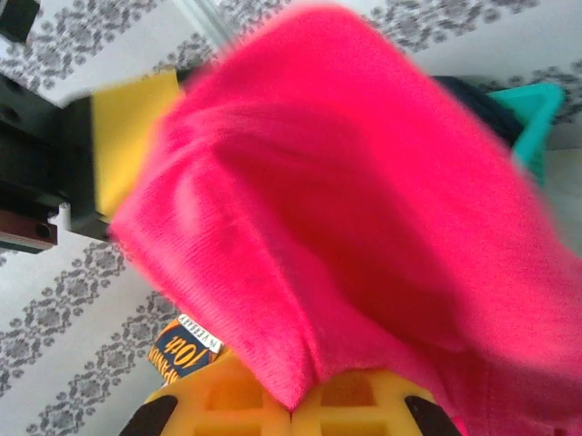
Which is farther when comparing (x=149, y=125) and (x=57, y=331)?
(x=57, y=331)

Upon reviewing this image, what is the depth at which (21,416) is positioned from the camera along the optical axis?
1.824ft

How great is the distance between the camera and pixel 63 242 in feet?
1.842

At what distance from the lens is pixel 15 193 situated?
5.21 inches

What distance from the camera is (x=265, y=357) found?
6.3 cm

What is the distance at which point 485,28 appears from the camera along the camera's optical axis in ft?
1.196

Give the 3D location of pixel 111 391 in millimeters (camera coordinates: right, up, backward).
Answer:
(-314, -296, -618)

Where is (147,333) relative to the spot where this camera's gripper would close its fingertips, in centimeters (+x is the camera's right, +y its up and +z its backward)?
(-25.9, -16.7, -54.8)

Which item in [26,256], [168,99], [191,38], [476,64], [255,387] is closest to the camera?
[255,387]

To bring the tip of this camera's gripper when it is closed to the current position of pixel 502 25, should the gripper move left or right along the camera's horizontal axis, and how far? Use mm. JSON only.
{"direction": "right", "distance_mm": 209}

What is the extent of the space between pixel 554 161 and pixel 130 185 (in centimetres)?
45.6

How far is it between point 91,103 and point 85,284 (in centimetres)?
53.3

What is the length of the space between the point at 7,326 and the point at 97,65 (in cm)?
42.7

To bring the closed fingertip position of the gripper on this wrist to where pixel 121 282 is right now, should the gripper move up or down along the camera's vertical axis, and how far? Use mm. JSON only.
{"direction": "down", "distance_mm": 70}

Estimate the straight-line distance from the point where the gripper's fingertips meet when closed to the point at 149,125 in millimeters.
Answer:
91

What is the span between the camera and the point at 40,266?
0.550m

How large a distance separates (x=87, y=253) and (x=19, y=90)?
510 mm

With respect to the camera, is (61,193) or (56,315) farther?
(56,315)

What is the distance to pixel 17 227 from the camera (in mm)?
128

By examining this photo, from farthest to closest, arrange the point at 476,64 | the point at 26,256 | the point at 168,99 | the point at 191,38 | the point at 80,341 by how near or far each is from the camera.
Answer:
the point at 191,38 > the point at 80,341 > the point at 26,256 > the point at 476,64 > the point at 168,99

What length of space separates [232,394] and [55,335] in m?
0.636

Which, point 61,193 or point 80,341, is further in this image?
point 80,341

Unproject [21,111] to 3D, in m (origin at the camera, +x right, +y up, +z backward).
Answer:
(-0.102, 0.042, -0.134)

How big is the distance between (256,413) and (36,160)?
0.134 metres

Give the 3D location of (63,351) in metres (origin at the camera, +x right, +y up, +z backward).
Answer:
(-0.372, -0.212, -0.576)

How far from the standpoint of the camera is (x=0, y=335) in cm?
53.3

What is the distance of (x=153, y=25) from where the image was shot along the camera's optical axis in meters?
0.600
